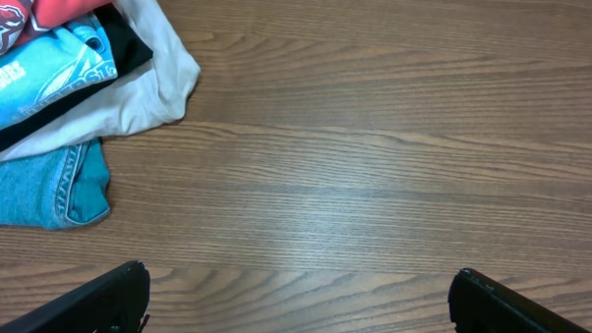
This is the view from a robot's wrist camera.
Given pixel 64,32 and pixel 291,271, return the one farther from the camera. Reply in plain English. -> Looking at pixel 64,32 and pixel 291,271, the one further back is pixel 291,271.
Judging from the image, how far is pixel 291,271 from pixel 386,244? Reply in plain English. -> Measured point to point, pixel 291,271 and pixel 386,244 are 0.107 m apart.
I want to know how far pixel 163,55 is from the camera. Reply in plain English. -> The estimated depth of pixel 163,55 from the camera is 0.353 m.
Guess how far pixel 145,138 is from the lens. Reply in plain English. -> Pixel 145,138 appears at a camera distance of 0.359 m.
How much distance separates the camera from pixel 12,27? Reply in plain English. -> From the viewpoint of this photo, pixel 12,27 is 0.235 m away.
Q: distance between pixel 145,138 and pixel 64,32? Reply in plain English. -> Taking depth into account, pixel 145,138 and pixel 64,32 are 0.125 m apart.
Find the depth of pixel 402,297. Reply in plain English. -> The camera depth at pixel 402,297 is 0.329 m.
Where along the depth axis is pixel 386,244, counting from the camera? Reply in plain English. -> Along the camera's viewing axis, pixel 386,244 is 0.344 m out.
